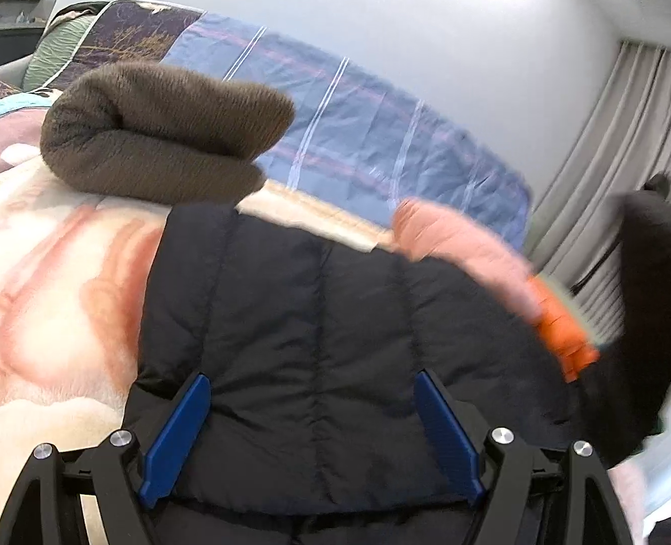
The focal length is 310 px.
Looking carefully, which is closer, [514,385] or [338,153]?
[514,385]

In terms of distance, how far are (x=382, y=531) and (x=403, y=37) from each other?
1.374 m

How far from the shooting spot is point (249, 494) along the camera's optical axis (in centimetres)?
9.2

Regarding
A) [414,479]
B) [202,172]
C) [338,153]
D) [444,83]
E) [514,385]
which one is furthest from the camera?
[444,83]

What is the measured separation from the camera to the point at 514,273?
18.10 inches

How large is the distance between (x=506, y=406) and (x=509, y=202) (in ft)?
4.053

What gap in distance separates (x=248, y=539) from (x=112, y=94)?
33.5cm

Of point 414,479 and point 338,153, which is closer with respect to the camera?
point 414,479

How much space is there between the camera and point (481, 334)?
0.626 feet

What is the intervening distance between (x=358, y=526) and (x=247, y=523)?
4.5cm

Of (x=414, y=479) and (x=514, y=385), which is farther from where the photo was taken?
(x=514, y=385)

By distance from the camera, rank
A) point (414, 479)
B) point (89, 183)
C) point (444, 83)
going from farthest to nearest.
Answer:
point (444, 83) > point (89, 183) > point (414, 479)

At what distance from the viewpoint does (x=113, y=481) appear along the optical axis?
0.044 m

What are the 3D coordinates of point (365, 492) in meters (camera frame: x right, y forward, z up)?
(0.014, 0.104, -0.089)

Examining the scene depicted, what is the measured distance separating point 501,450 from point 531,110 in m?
1.669

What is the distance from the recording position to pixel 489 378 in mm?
169

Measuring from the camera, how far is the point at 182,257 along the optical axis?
0.164 metres

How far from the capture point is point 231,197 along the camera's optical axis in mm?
309

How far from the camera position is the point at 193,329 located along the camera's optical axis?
0.137 m

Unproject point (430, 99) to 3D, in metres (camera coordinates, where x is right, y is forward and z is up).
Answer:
(0.391, 1.092, 0.706)

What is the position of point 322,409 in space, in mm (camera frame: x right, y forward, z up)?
(-5, 131, -61)

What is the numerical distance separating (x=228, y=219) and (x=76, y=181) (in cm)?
17.4

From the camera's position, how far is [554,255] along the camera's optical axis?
4.228 ft
